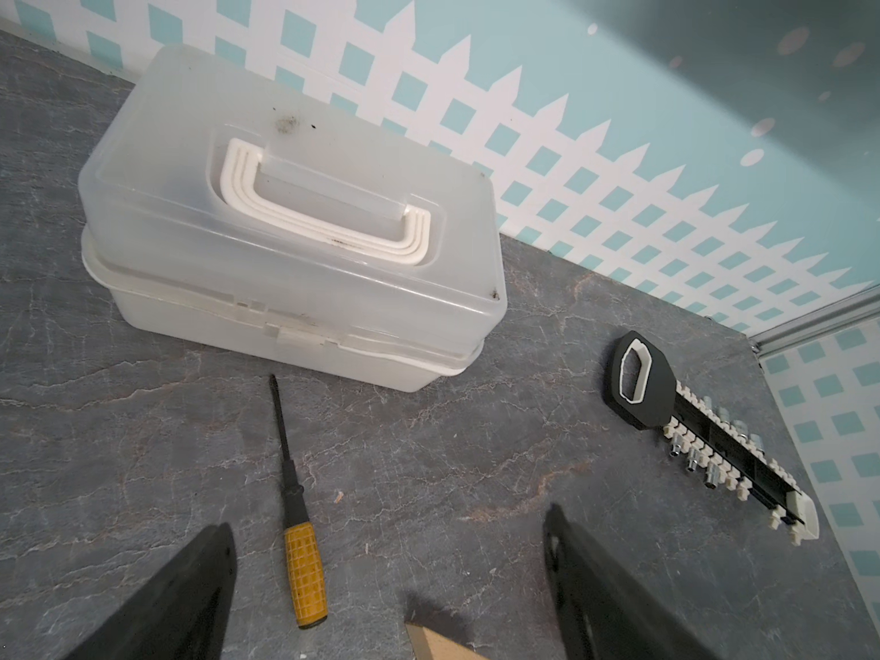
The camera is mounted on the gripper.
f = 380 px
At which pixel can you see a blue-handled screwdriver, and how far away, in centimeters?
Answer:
not in this picture
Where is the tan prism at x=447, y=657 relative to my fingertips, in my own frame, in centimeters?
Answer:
4.0 cm to the right, 19.8 cm down, 7.0 cm forward
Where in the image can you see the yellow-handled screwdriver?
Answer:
x=301, y=566
